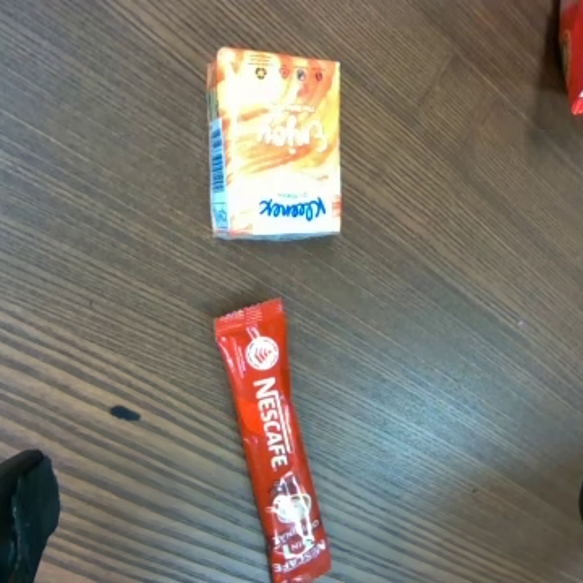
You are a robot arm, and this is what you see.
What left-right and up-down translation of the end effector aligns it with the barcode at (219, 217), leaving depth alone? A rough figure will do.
4cm left, 0cm up

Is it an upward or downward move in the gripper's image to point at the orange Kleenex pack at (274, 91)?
up

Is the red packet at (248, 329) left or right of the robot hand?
left

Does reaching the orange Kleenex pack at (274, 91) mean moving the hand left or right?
left

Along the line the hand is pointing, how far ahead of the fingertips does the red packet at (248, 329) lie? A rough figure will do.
14cm

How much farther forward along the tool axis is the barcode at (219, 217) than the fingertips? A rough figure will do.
14cm

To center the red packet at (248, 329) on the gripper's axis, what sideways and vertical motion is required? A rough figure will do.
3cm left, 5cm down

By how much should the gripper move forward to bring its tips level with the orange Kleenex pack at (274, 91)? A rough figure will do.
16cm

